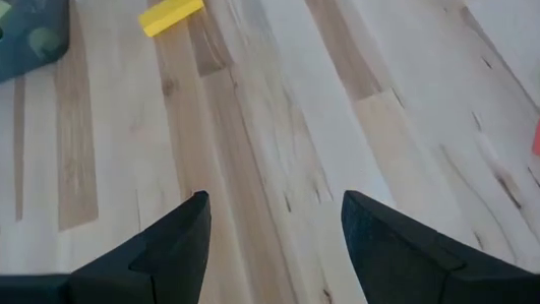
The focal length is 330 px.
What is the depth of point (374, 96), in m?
0.296
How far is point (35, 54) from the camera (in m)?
0.393
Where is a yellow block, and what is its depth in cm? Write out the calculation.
Location: (173, 10)
Endpoints: (164, 0), (177, 22)
Span in the image = √((177 - 164)² + (22 - 0)²) = 26 px
Physical span ≈ 2.9 cm
Depth = focal length · physical span / span in the image = 330 · 2.9 / 26 = 36.8 cm
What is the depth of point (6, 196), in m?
0.358
